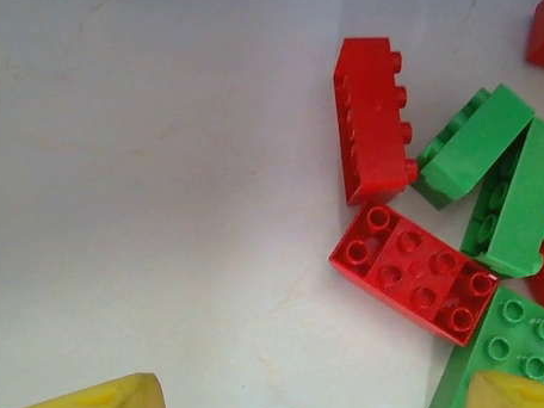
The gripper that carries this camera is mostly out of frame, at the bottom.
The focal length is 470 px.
aligned with the small green brick at (517, 337) within 2 inches? (yes/no)
Answer:
No
